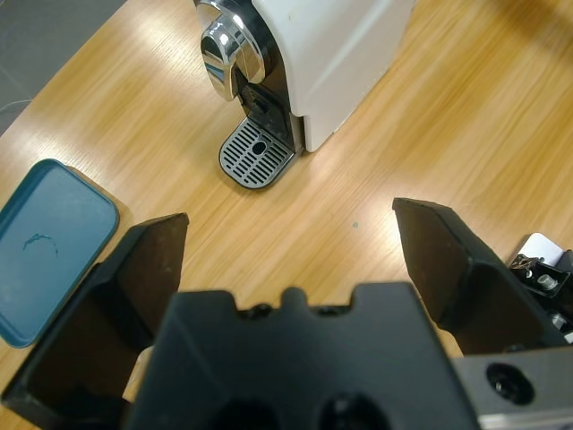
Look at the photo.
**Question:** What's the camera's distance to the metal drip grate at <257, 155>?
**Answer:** 34.1 centimetres

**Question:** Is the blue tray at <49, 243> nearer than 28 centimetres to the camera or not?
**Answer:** no

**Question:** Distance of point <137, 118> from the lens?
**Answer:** 39.3 centimetres

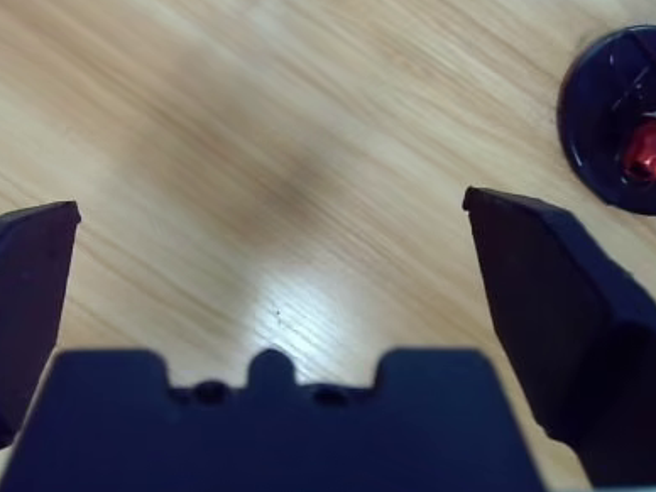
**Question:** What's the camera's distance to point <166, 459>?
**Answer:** 4.8 centimetres

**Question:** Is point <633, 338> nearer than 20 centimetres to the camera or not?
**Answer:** yes

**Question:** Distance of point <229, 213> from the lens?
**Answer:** 27.4 centimetres

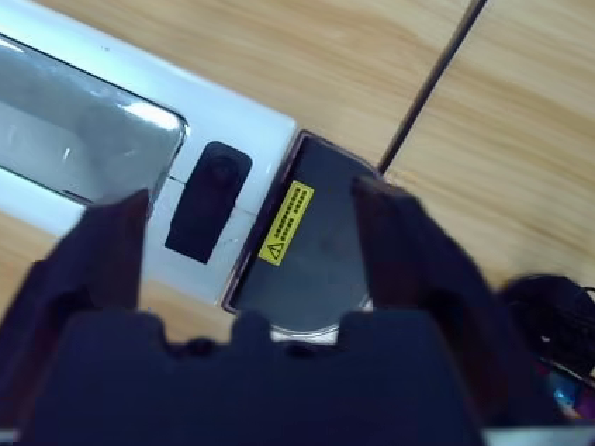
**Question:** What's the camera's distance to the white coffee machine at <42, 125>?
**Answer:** 15.7 centimetres

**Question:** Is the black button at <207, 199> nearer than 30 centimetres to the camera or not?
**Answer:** yes

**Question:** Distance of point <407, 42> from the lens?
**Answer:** 39.3 centimetres

